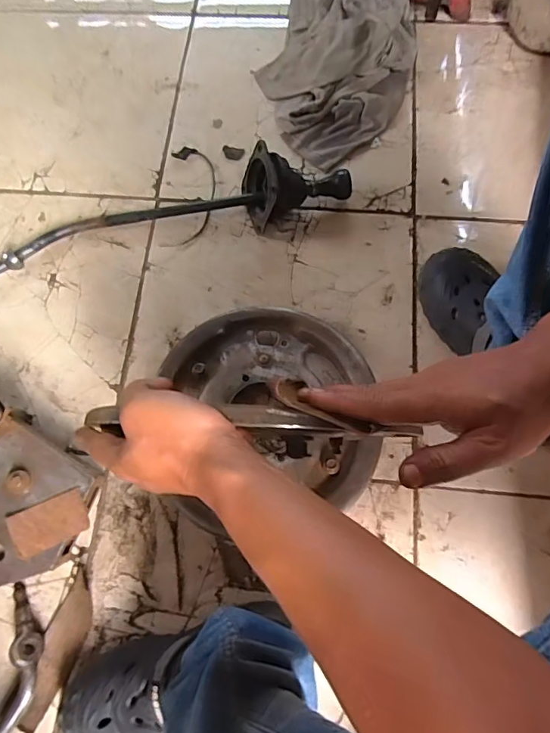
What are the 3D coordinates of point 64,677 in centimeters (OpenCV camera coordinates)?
(-24.5, 36.0, 55.1)

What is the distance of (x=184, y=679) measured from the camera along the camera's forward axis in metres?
0.435

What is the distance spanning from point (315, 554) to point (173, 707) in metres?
0.304

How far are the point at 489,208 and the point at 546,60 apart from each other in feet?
0.944

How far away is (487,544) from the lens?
590 mm

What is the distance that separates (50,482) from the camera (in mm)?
556

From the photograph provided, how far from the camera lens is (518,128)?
0.752 m

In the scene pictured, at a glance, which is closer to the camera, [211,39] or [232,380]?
[232,380]

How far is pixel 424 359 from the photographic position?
0.654 m

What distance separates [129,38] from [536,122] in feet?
2.243

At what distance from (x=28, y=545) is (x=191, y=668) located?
0.233 meters

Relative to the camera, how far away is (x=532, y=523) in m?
0.594

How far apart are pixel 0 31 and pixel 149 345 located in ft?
2.131

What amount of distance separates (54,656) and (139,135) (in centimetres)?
73.7

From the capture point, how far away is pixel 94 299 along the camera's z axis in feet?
2.241

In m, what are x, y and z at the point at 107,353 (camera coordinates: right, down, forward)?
(-0.238, -0.019, 0.661)

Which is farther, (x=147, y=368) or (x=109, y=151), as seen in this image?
(x=109, y=151)

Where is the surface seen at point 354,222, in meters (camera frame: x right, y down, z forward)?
(0.121, -0.220, 0.719)

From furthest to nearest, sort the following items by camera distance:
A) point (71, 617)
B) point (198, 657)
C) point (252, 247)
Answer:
1. point (252, 247)
2. point (71, 617)
3. point (198, 657)

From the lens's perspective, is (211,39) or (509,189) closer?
(509,189)

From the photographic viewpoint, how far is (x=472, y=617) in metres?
0.217

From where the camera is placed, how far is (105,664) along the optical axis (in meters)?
0.520

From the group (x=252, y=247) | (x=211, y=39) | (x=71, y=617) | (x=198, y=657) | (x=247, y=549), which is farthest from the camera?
(x=211, y=39)
